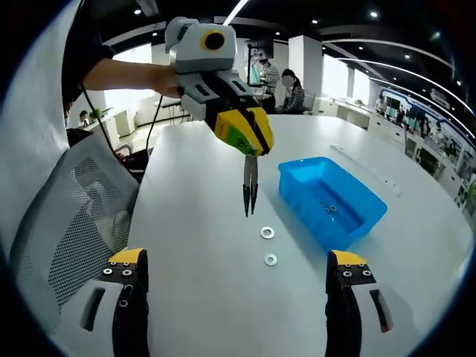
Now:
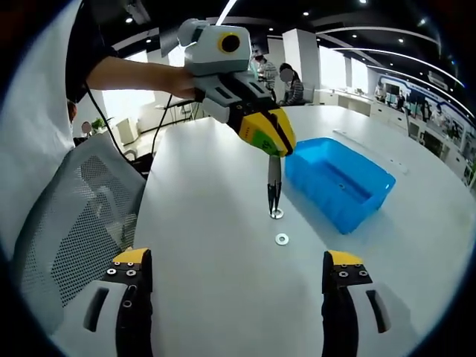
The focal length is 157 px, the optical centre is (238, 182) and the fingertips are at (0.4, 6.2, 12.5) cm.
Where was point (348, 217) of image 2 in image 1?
[337, 241]
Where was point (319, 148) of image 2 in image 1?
[315, 167]
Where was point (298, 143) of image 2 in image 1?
[295, 161]
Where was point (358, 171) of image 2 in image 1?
[351, 194]
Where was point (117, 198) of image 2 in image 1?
[110, 201]
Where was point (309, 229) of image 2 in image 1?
[298, 252]
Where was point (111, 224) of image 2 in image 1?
[104, 228]
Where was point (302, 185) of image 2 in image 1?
[295, 205]
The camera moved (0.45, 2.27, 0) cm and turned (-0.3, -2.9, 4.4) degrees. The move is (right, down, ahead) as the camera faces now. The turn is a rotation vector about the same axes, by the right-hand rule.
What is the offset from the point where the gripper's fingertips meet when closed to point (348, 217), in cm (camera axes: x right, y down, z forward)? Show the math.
Match in image 1: (337, 241)
Lens distortion: too large to triangulate
Depth: about 14.2 cm
Right of the camera: about 12.3 cm
Down from the camera: about 4.0 cm
Offset = (right, down, depth) - fingertips = (12.3, 4.0, 14.2) - (0.4, 6.2, 12.5) = (11.9, -2.2, 1.7) cm
Between the fingers? no
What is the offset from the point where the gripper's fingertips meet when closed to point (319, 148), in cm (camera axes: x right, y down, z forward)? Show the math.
Match in image 1: (315, 167)
Lens distortion: too large to triangulate
Depth: about 27.1 cm
Right of the camera: about 15.6 cm
Down from the camera: about -6.5 cm
Offset = (right, down, depth) - fingertips = (15.6, -6.5, 27.1) - (0.4, 6.2, 12.5) = (15.2, -12.7, 14.6) cm
Between the fingers? no
